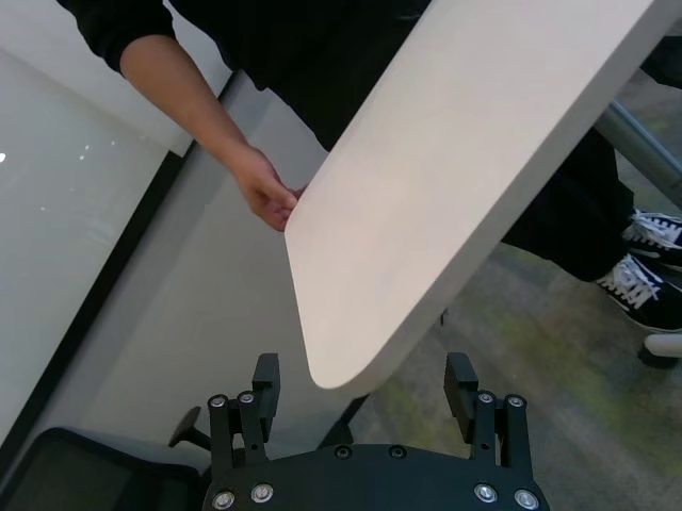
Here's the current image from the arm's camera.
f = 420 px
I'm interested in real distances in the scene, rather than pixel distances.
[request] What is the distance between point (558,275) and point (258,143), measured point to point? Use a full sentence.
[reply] The distance separating point (558,275) and point (258,143) is roughly 3.3 ft.
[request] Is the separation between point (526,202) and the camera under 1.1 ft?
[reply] yes
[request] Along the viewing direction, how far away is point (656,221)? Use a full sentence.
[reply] Measured from the camera, point (656,221) is 3.3 ft away.
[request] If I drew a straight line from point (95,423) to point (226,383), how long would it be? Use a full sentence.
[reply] The direct distance between point (95,423) and point (226,383) works out to 1.6 ft.
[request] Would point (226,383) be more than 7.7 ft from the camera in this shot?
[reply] no
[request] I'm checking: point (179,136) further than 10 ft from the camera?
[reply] no
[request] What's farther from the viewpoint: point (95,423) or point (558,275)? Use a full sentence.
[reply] Between point (95,423) and point (558,275), the object deeper in the scene is point (95,423).
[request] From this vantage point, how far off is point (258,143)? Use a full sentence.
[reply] The estimated depth of point (258,143) from the camera is 4.6 ft.
